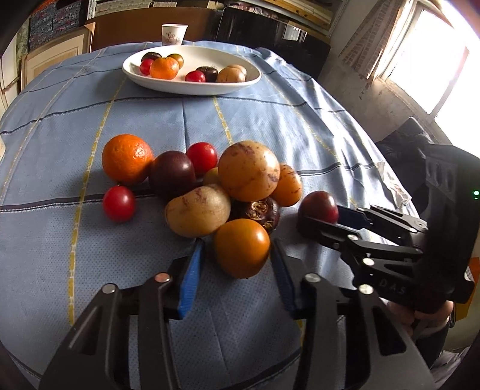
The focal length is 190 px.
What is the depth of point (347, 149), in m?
0.289
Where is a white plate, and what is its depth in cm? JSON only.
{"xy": [195, 56], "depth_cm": 32.8}
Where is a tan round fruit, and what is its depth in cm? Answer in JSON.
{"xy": [249, 168], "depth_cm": 11.5}
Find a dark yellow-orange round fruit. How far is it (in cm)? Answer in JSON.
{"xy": [240, 241], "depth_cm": 10.6}
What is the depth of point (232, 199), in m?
0.139
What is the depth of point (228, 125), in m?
0.224
